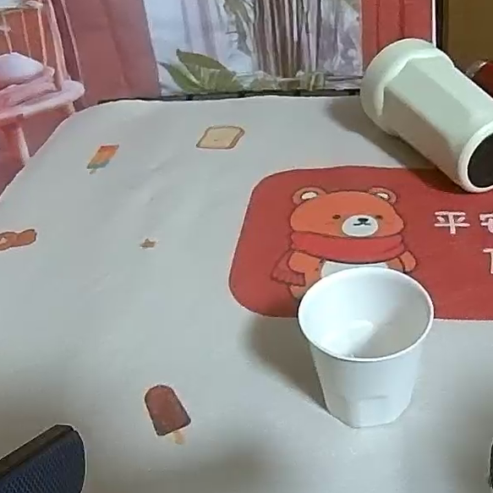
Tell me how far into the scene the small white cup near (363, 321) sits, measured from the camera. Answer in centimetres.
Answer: That's 33.7 centimetres.
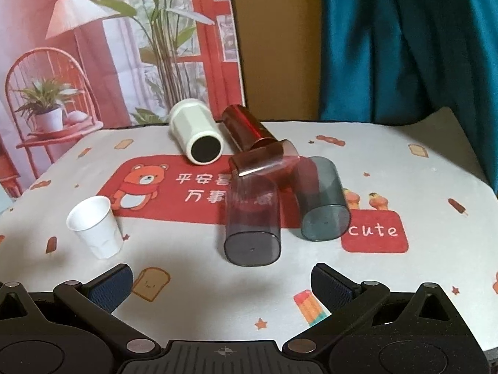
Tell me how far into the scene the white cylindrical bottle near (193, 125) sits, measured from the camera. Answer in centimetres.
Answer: That's 46.2 centimetres.
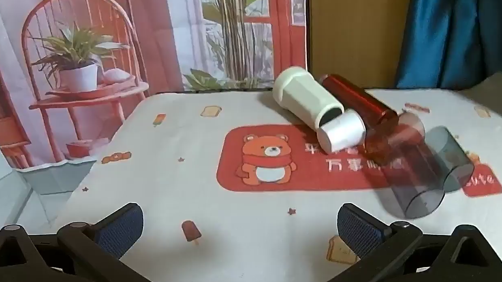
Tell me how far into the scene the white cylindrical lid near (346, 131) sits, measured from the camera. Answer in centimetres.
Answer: That's 47.6 centimetres.
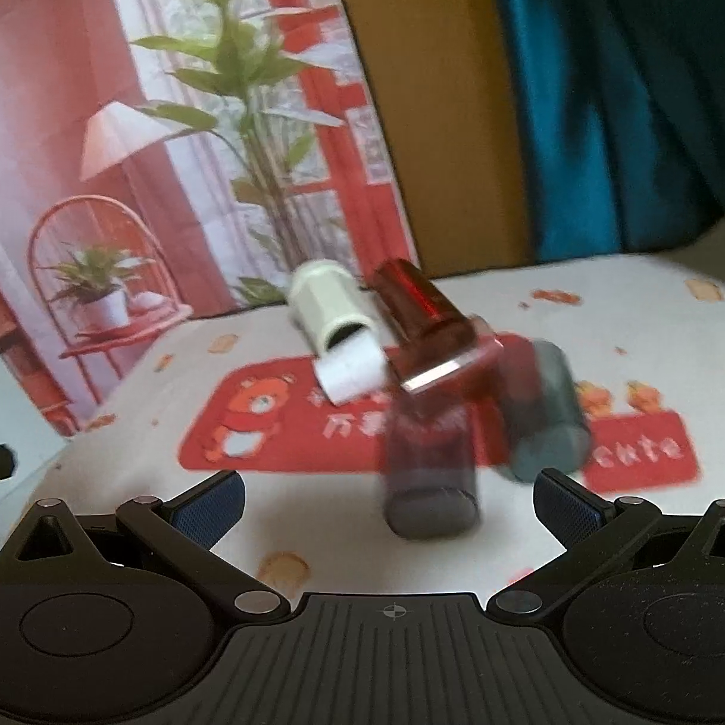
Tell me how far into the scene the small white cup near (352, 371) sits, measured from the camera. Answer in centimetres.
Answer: That's 41.3 centimetres.
